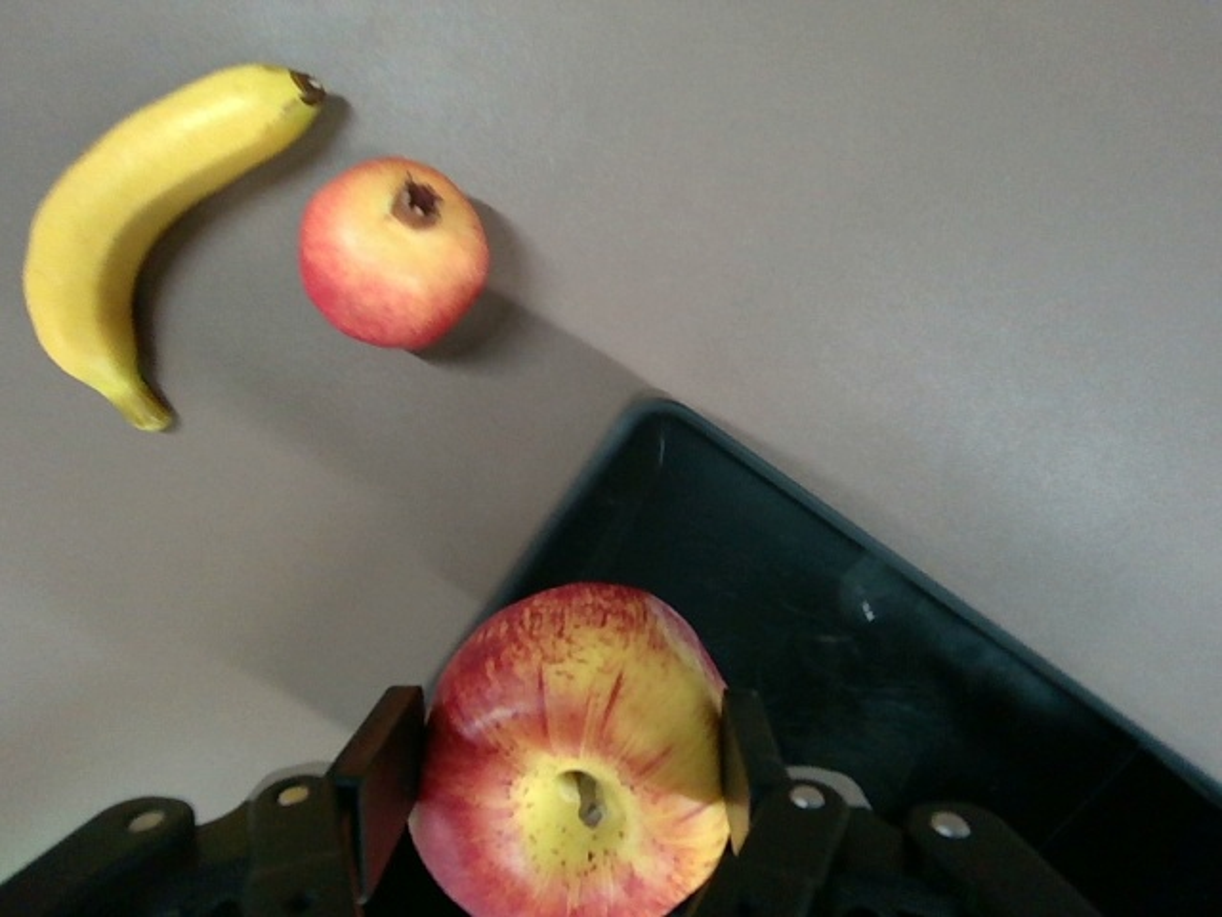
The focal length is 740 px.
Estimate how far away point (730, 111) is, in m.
0.330
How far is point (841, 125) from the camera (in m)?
0.328
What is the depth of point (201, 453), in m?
0.387
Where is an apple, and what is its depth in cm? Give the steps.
Position in the image: (569, 755)
Endpoints: (428, 749), (718, 749)
Size in pixels = 718 - 428 = 290 px
Physical size ≈ 5.7 cm
Distance from the camera = focal length × physical size / size in pixels = 740 × 5.7 / 290 = 14.5 cm
